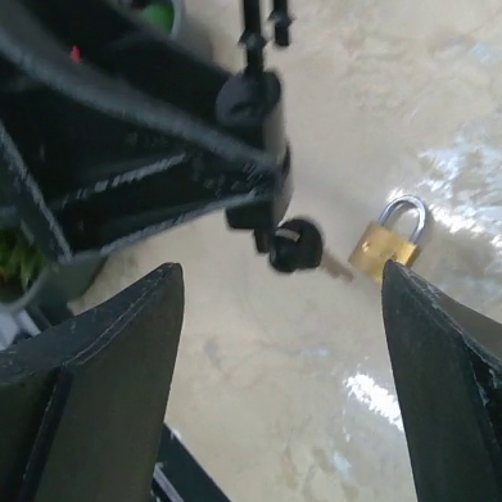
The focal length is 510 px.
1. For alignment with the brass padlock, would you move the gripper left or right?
Right
